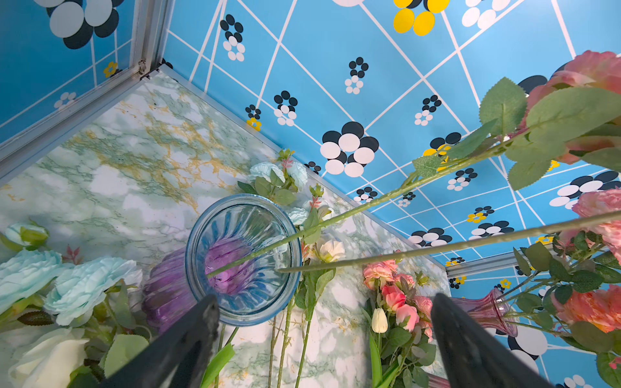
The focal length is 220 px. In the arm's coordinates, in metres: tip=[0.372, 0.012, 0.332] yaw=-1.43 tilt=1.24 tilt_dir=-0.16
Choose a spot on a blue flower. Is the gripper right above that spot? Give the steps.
Blue flower: pixel (82, 283)
Spot straight below the gripper: (230, 327)
Gap right in the picture ≈ -0.101 m
Gap up in the picture ≈ 0.041 m
Picture right, in the arm's axes = (cos(yaw), sin(yaw)) = (cos(-1.43), sin(-1.43)) = (0.140, -0.990)
Picture up, in the arm's axes = (-sin(yaw), cos(yaw)) = (0.990, 0.140)
Move = gap right × picture right + gap up × picture up = -0.101 × (0.140, -0.990) + 0.041 × (0.990, 0.140) = (0.026, 0.106) m
Target = tip + move = (0.372, 0.012) + (0.026, 0.106) = (0.398, 0.118) m
Distance to move = √(0.026² + 0.106²) = 0.109 m
Lined up (within 0.02 m)? 0.109 ≥ 0.02, so no
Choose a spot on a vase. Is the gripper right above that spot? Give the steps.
Vase: pixel (244, 222)
Spot straight below the gripper: (230, 327)
Gap right in the picture ≈ -0.001 m
Gap up in the picture ≈ 0.084 m
Picture right, in the arm's axes = (cos(yaw), sin(yaw)) = (cos(-1.43), sin(-1.43)) = (0.140, -0.990)
Picture up, in the arm's axes = (-sin(yaw), cos(yaw)) = (0.990, 0.140)
Move = gap right × picture right + gap up × picture up = -0.001 × (0.140, -0.990) + 0.084 × (0.990, 0.140) = (0.083, 0.013) m
Target = tip + move = (0.372, 0.012) + (0.083, 0.013) = (0.455, 0.025) m
Distance to move = √(0.083² + 0.013²) = 0.084 m
Lined up (within 0.02 m)? 0.084 ≥ 0.02, so no
